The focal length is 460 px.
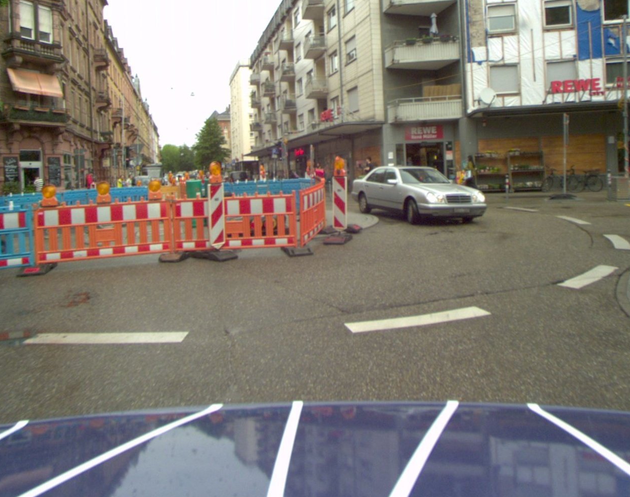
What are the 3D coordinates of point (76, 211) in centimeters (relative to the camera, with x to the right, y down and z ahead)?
(-1043, -166, 1975)

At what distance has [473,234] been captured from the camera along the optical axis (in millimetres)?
10509

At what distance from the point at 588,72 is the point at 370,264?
18.0 m

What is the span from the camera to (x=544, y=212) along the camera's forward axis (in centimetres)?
1446

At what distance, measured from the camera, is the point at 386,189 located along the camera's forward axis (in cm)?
1253

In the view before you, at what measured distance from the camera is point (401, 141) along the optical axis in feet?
72.4

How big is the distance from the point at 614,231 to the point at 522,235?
217 centimetres

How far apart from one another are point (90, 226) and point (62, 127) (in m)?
20.1

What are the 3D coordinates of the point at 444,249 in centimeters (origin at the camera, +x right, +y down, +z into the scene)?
(247, -3, 894)

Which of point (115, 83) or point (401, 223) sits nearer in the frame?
point (401, 223)

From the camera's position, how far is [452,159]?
21923 mm

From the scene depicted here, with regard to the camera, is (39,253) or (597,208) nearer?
(39,253)

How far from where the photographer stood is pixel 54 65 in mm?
22961

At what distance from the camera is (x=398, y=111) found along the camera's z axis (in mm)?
21069

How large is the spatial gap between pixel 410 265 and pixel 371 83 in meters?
16.5

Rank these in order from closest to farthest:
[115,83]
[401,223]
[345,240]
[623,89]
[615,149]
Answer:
[345,240] < [401,223] < [623,89] < [615,149] < [115,83]

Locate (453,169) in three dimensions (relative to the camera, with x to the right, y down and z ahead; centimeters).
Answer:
(668, -385, 2189)

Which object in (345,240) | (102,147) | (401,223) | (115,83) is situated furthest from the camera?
(115,83)

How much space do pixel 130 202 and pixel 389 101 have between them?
13.5 metres

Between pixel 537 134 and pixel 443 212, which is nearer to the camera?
pixel 443 212

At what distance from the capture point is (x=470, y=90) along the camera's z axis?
66.6 ft

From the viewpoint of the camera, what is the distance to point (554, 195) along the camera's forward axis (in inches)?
755

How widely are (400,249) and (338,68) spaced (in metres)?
19.9
